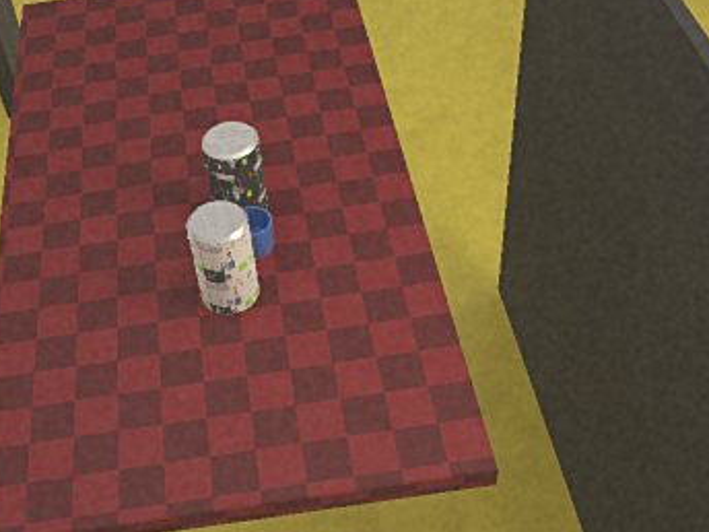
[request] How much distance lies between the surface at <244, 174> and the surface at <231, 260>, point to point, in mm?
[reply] 133 millimeters
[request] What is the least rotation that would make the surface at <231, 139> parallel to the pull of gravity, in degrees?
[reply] 90 deg
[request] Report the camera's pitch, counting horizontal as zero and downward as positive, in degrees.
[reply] 48 deg
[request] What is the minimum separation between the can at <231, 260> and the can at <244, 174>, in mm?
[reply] 67 millimeters
